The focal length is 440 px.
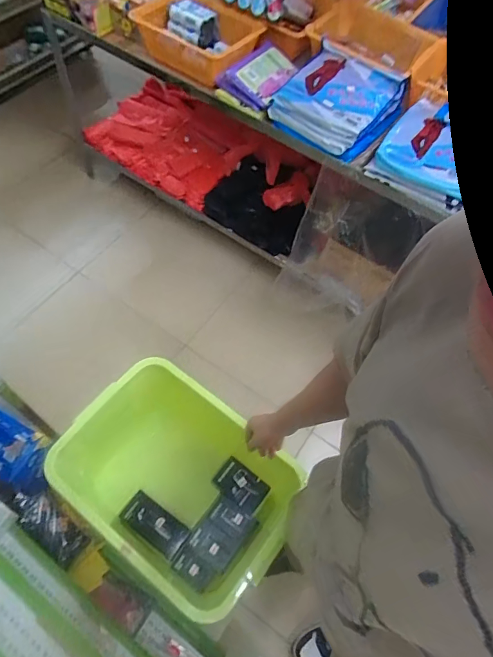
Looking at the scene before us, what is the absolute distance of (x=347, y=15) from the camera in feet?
4.68

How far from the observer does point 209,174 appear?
68.81 inches

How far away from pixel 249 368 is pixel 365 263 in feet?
2.12

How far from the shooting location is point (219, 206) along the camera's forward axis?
176.8cm

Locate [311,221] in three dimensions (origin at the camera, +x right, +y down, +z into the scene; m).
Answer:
(0.226, -0.376, 1.546)

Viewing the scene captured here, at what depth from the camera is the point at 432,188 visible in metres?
1.19

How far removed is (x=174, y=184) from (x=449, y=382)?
64.28 inches

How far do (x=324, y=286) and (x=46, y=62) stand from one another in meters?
1.91

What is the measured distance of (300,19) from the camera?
1.38m

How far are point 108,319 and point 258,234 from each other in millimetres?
870

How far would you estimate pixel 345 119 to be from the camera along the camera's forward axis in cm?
120.2

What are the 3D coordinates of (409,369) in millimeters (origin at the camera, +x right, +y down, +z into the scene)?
(138, 35, 376)

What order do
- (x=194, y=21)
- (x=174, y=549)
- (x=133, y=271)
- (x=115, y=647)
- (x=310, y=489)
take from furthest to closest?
(x=133, y=271), (x=194, y=21), (x=174, y=549), (x=115, y=647), (x=310, y=489)

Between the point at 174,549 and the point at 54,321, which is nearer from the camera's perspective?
the point at 174,549

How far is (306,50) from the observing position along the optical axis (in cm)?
145.0

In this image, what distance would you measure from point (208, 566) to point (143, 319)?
1.39 metres

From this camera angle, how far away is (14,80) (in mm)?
2148

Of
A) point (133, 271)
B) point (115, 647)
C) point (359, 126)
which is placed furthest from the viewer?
point (133, 271)

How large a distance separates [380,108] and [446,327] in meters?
1.14

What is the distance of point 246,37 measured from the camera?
1315 mm

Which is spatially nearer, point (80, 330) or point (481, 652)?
point (481, 652)

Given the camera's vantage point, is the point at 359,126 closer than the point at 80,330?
Yes

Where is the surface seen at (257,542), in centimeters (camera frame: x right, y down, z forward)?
(2.6, 53.6, 108.5)
